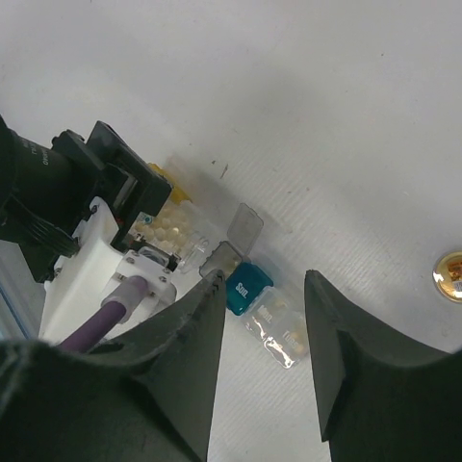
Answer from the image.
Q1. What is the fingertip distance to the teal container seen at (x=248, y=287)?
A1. 16 centimeters in a straight line.

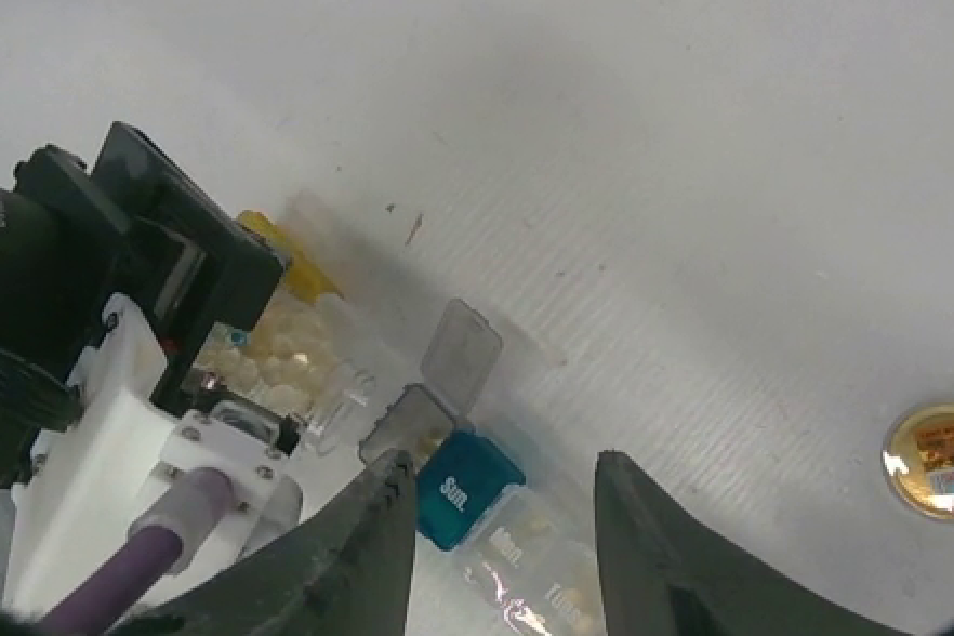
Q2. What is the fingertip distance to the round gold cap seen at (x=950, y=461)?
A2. 18 centimeters in a straight line.

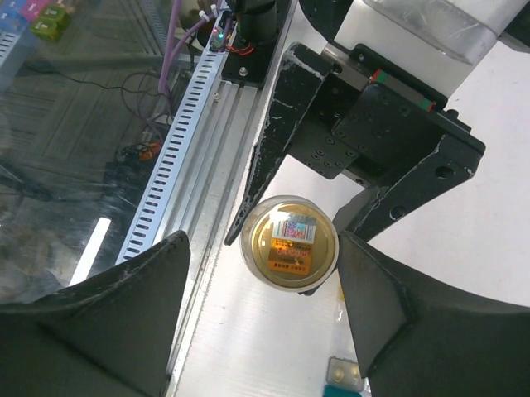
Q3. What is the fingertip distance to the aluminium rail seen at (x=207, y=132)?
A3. 36 centimeters in a straight line.

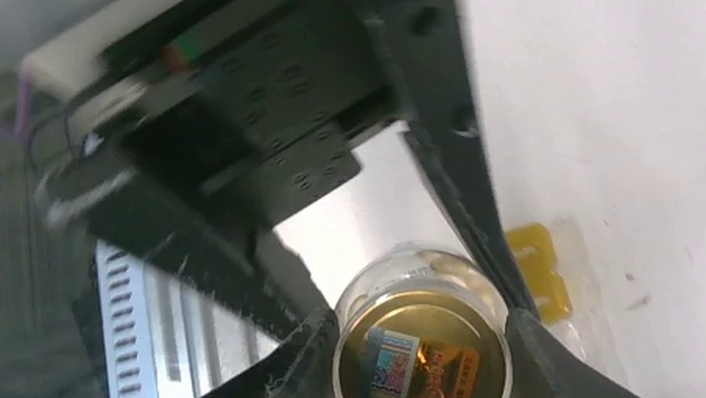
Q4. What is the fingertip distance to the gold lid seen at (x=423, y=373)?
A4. 2 centimeters in a straight line.

